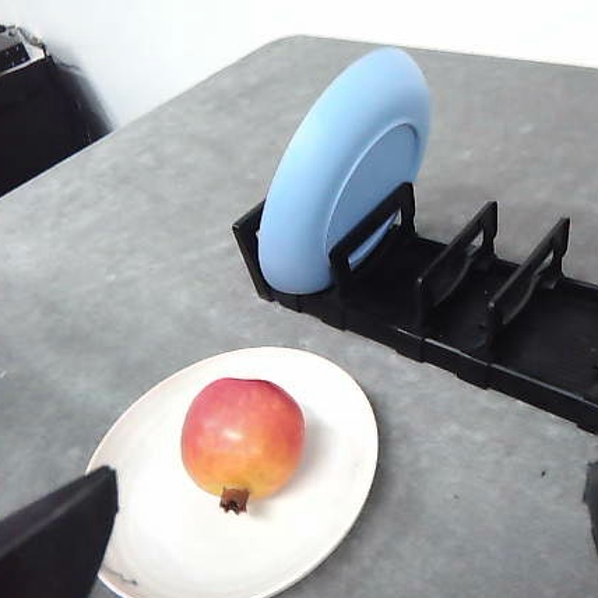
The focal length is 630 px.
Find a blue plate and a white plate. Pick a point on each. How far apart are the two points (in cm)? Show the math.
Blue plate: pixel (356, 146), depth ≈ 42.3 cm
White plate: pixel (182, 558), depth ≈ 38.8 cm
Gap in the image plane ≈ 28.4 cm
Depth gap = 42.3 - 38.8 = 3.5 cm
Straight-line distance = √(gap in the image plane² + depth gap²) = √(28.4² + 3.5²) = 28.6 cm
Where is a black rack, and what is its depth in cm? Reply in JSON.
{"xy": [555, 341], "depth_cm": 46.1}
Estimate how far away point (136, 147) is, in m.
0.851
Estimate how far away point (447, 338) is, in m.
0.468
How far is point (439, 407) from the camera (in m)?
0.446
